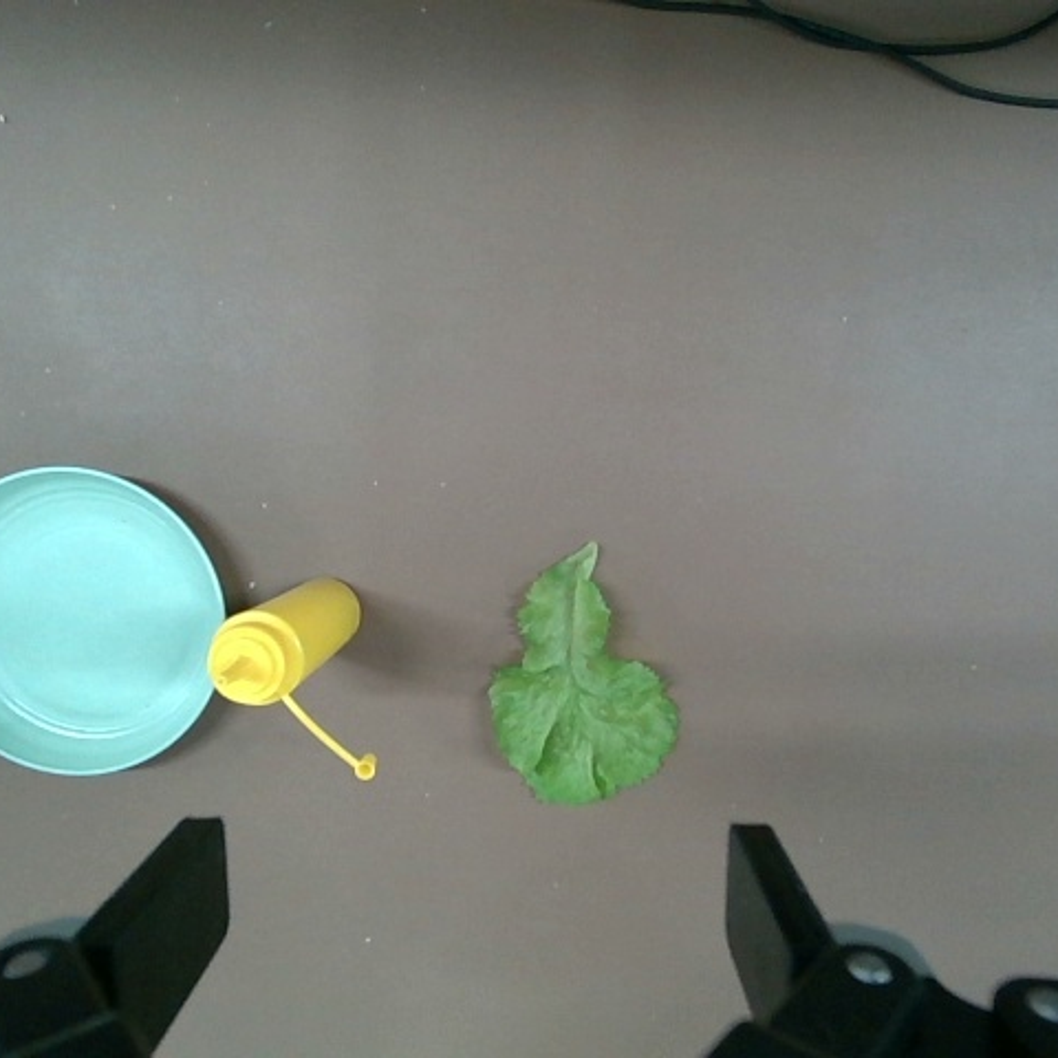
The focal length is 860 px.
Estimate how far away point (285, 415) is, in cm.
54.7
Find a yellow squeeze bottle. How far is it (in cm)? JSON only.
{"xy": [278, 640], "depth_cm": 41.2}
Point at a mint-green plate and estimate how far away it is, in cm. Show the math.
Pixel: (67, 596)
Edge pixels: (42, 768), (91, 470)
Size in pixels = √((91 − 42)² + (768 − 470)²) = 302 px
True size ≈ 19.6 cm
Distance = focal length × true size ÷ size in pixels = 860 × 19.6 ÷ 302 = 55.8 cm
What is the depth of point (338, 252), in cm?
53.7
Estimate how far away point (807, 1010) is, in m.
0.096
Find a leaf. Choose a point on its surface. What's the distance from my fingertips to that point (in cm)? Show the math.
Where the fingertips would meet: pixel (484, 843), depth ≈ 16.4 cm
Leaf: pixel (587, 717), depth ≈ 55.4 cm
Forward = object depth − fingertip depth = 55.4 − 16.4 = 39.0 cm
Right of the fingertips ≈ 4.1 cm
Down from the fingertips ≈ 6.0 cm
Straight-line distance = √(forward² + right² + down²) = √(39.0² + 4.1² + 6.0²) = 39.7 cm
